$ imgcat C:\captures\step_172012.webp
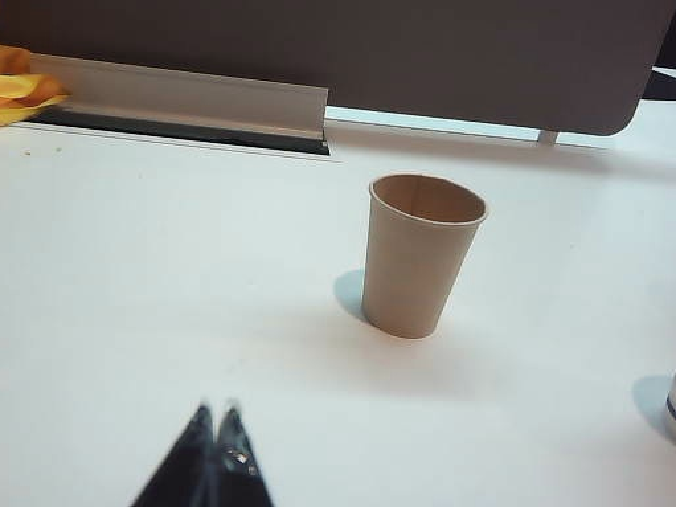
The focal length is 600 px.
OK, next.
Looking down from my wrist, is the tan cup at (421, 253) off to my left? No
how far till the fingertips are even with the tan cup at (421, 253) ~23.5 centimetres
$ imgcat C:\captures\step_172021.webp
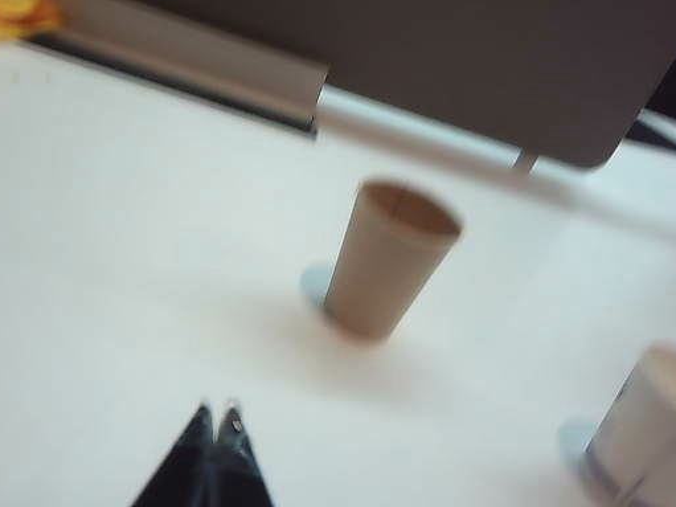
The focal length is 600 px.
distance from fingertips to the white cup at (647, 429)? ~34.5 centimetres
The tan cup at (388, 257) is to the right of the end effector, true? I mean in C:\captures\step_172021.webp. Yes
